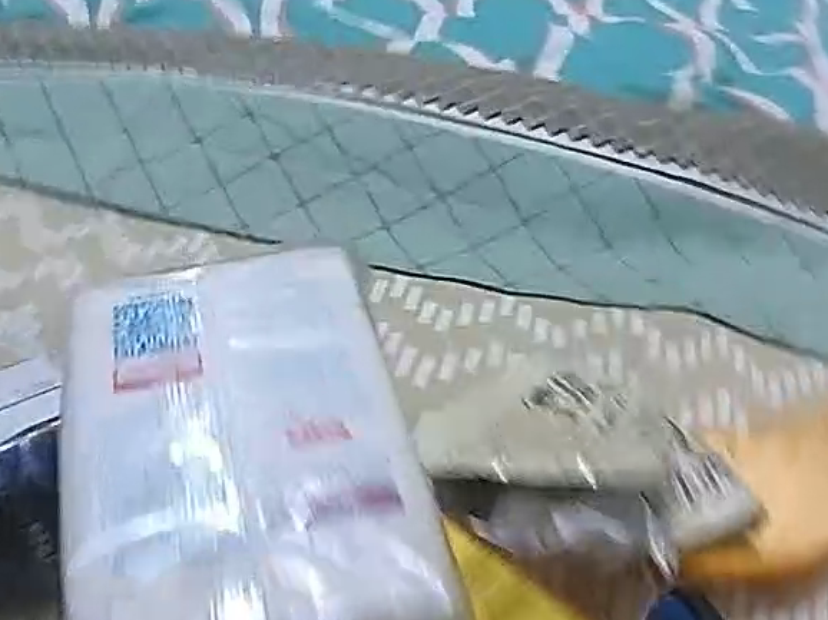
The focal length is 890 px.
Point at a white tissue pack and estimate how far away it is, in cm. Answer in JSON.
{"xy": [258, 569], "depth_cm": 13.0}
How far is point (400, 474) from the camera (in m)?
0.144
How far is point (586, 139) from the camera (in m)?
0.371
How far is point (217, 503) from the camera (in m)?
0.139
